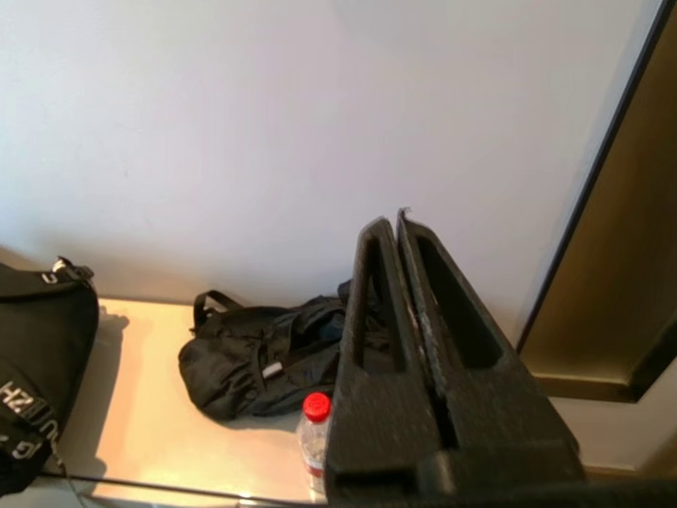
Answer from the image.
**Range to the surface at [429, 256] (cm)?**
11.5 cm

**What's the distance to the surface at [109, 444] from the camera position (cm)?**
70.1 cm

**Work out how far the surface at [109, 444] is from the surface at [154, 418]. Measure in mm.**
74 mm

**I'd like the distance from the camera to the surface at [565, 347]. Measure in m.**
0.891 m

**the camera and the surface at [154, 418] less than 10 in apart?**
nope

